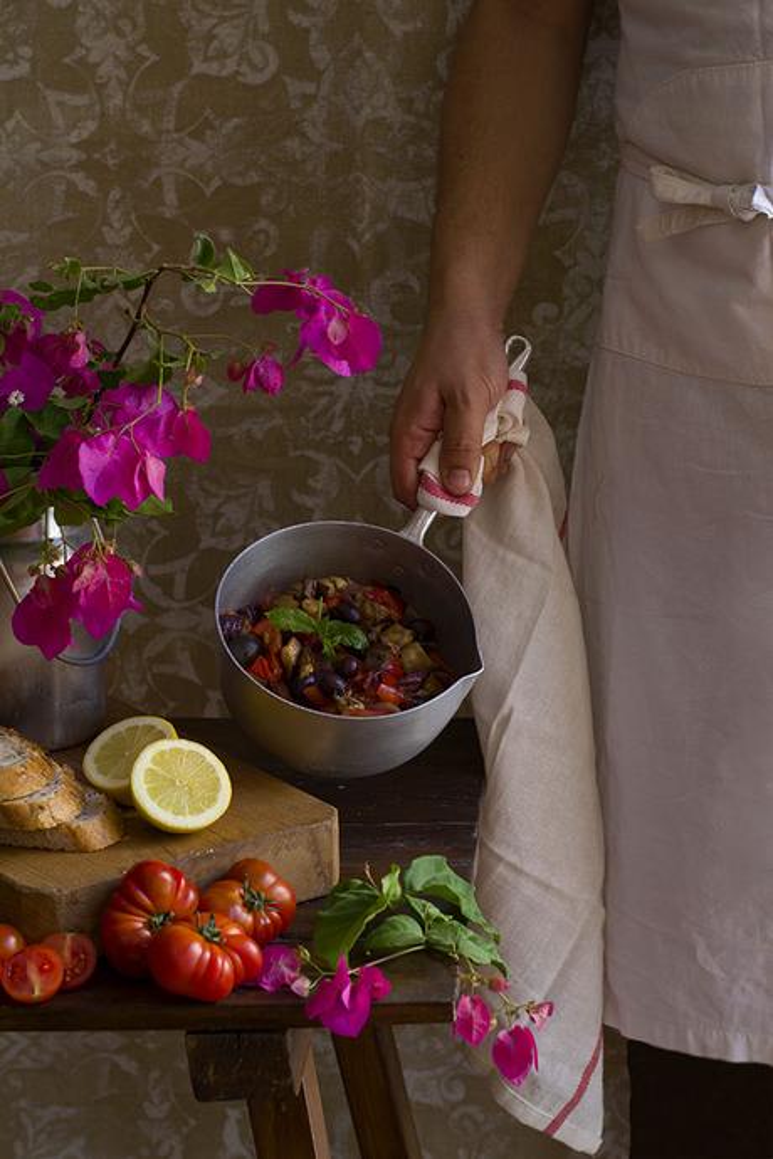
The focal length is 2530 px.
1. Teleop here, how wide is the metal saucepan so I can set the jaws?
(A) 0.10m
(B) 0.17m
B
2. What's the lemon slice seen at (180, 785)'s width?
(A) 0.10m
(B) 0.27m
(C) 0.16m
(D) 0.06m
D
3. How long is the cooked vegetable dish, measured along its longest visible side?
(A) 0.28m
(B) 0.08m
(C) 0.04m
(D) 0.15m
D
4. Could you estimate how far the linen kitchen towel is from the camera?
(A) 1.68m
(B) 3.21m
A
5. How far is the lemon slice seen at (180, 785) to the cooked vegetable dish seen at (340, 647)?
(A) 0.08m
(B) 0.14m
B
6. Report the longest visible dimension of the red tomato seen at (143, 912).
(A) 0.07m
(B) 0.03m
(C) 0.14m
A
